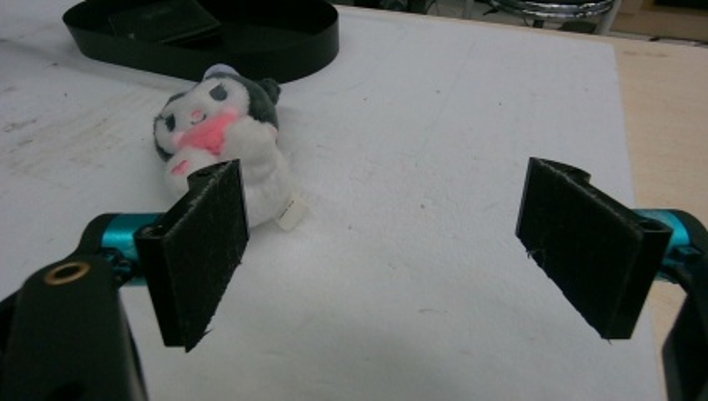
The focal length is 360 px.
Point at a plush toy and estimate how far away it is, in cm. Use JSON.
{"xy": [217, 119], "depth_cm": 16.2}
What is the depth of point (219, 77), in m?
0.19
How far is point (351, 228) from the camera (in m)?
0.19
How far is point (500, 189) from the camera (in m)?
0.20
